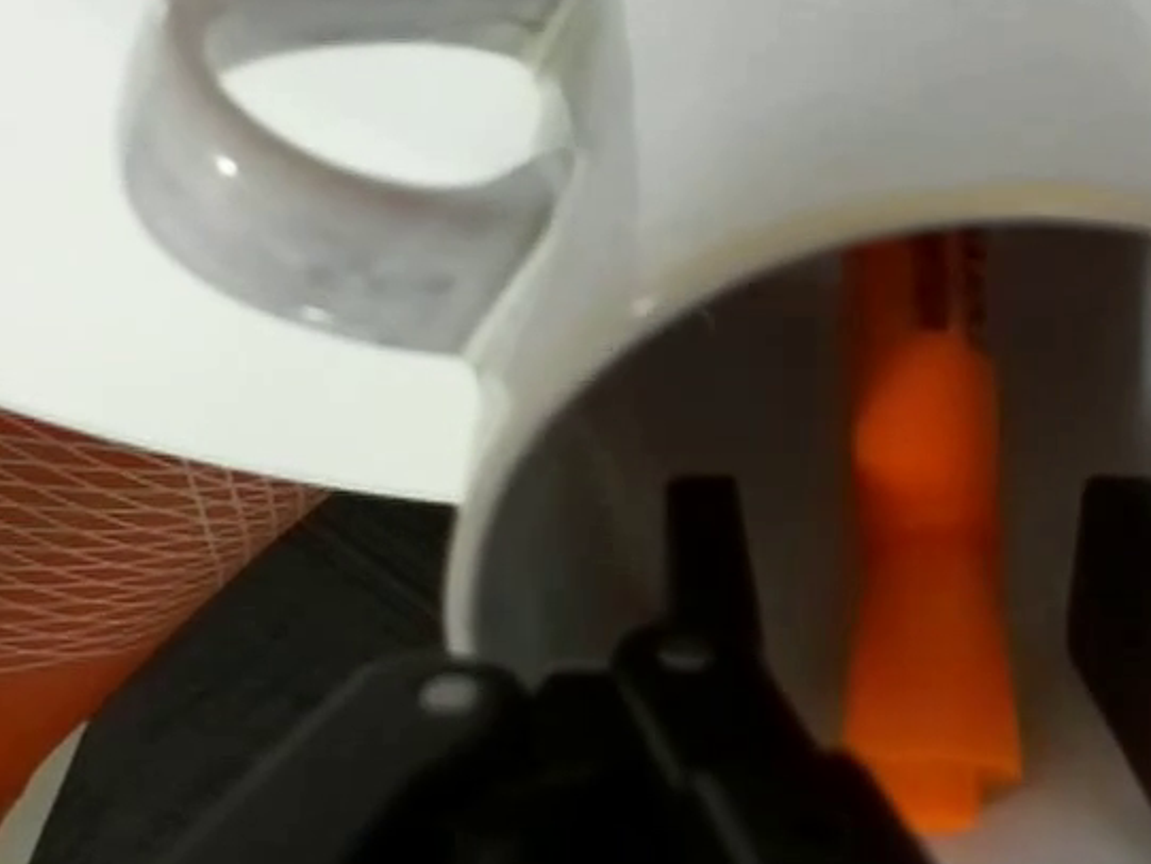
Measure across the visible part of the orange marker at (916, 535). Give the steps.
Real span ≈ 1.6 cm
Edge pixels: (853, 540), (1002, 530)
Span in the image = sqrt((1002 - 853)^2 + (540 - 530)^2) = 149 px
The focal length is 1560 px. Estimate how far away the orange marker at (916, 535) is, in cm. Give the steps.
Distance = focal length * real span / span in the image = 1560 * 1.6 / 149 = 16.8 cm
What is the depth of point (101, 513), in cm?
66.0
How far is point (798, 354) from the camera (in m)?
0.192
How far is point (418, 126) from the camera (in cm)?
23.9
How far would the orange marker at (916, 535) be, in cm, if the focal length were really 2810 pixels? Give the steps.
Distance = focal length * real span / span in the image = 2810 * 1.6 / 149 = 30.2 cm
